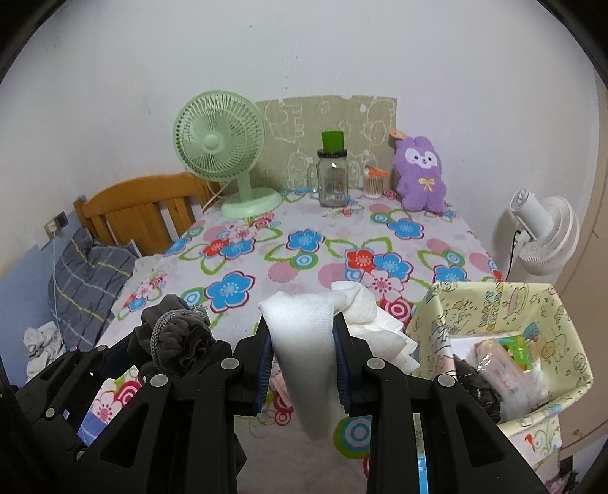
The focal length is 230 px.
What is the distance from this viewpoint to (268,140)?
621 mm

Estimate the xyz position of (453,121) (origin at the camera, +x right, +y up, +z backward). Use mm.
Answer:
(439, 404, -487)

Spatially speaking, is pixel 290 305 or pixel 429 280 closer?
pixel 290 305

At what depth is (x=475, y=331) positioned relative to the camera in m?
0.217

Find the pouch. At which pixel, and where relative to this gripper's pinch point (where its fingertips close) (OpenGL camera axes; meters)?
(175, 334), offset (-0.068, -0.002, 0.024)

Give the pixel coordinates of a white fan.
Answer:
(543, 236)

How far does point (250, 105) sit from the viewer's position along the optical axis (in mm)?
393

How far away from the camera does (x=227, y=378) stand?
0.227 ft

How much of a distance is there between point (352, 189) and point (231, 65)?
0.532 metres

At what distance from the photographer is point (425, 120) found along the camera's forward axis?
50.8cm

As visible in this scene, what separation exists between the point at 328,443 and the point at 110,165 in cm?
115.2

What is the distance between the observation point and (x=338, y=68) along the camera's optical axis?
0.463 meters

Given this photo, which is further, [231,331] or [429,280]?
[429,280]

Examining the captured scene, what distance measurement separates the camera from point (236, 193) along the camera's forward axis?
26.37 inches

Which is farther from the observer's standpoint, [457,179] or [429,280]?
[457,179]

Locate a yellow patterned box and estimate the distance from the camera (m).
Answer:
[494,315], 0.201 m

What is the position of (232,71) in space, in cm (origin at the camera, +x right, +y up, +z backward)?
(-20.0, 54.4, -48.9)

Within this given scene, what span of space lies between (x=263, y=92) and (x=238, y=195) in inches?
12.41

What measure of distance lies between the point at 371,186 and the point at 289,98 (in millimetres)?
335

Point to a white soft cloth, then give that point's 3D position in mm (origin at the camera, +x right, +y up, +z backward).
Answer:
[315, 342], at (6, -37, -103)

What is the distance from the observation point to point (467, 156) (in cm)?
53.7
